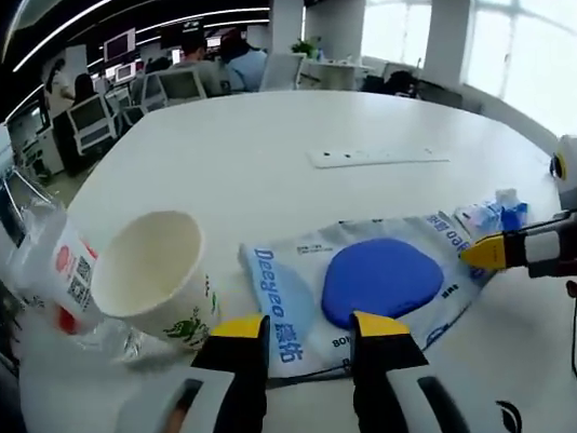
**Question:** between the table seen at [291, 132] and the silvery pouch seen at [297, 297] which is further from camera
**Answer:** The table.

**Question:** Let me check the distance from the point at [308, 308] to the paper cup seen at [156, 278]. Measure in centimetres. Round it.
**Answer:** 11 centimetres.

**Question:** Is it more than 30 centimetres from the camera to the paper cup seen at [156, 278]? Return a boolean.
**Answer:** False

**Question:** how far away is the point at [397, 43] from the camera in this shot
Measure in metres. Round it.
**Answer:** 2.54 metres.

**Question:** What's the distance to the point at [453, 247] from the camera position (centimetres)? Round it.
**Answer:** 18 centimetres.

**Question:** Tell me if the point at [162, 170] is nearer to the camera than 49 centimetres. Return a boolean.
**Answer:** True

